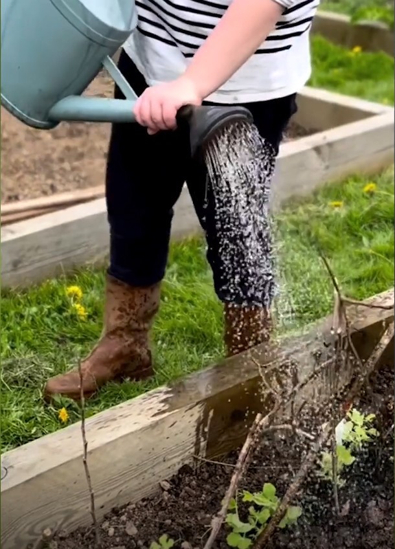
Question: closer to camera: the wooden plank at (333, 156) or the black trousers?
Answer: the black trousers

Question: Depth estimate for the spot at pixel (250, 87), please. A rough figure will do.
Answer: ~10 ft

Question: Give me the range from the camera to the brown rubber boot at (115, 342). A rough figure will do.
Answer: ~12 ft

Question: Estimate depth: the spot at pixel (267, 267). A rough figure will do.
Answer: ~11 ft

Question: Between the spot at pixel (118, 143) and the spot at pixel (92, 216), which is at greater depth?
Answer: the spot at pixel (92, 216)

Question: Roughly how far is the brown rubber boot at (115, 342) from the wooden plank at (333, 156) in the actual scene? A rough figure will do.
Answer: ~5 ft

